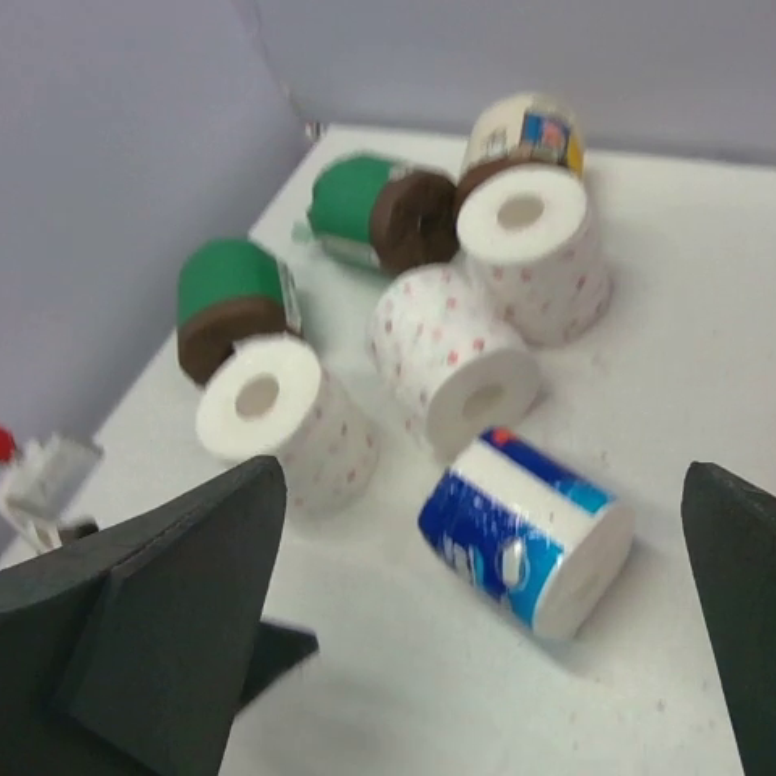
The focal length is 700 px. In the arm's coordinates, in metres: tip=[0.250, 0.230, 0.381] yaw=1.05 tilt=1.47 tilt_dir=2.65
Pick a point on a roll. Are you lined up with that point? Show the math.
Roll: pixel (526, 526)
Going straight down, the gripper lands at: (648, 733)
Error right in the image: about -0.054 m
Error up in the image: about 0.105 m
Image right, in the arm's axes = (cos(yaw), sin(yaw)) = (cos(1.05), sin(1.05)) = (0.498, 0.867)
Image up, in the arm's axes = (-sin(yaw), cos(yaw)) = (-0.867, 0.498)
Move = error right * image right + error up * image up = -0.054 * (0.498, 0.867) + 0.105 * (-0.867, 0.498) = (-0.118, 0.005) m
Target = tip + move = (0.250, 0.230) + (-0.118, 0.005) = (0.132, 0.235) m
Length of the move = sqrt((-0.118)^2 + 0.005^2) = 0.118 m
Lined up (within 0.02 m)? 0.118 >= 0.02, so no
